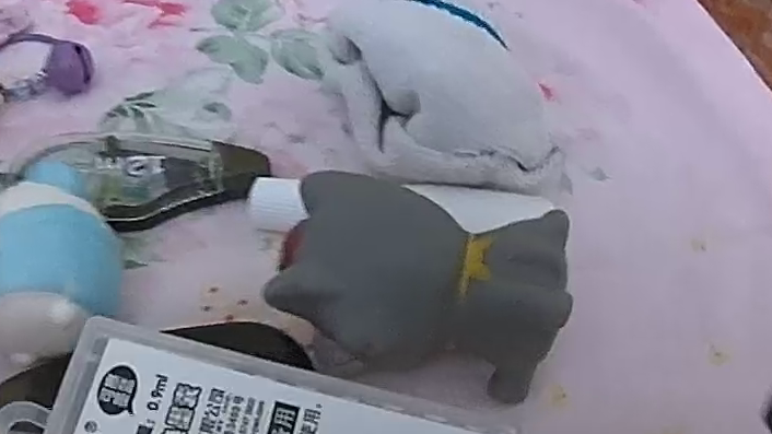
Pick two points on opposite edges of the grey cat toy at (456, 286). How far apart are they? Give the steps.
Physical size ≈ 7.3 cm
Edges: (285, 242), (568, 316)
Size in pixels = √((568 − 285)² + (316 − 242)²) = 293 px
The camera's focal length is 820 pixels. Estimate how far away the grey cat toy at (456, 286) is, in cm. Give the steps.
Distance from the camera = focal length × physical size ÷ size in pixels = 820 × 7.3 ÷ 293 = 20.4 cm
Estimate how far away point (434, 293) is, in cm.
19.5
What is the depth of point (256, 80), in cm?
30.1
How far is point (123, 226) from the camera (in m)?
0.255
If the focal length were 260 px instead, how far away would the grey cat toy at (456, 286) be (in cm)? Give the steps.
Distance from the camera = focal length × physical size ÷ size in pixels = 260 × 7.3 ÷ 293 = 6.5 cm
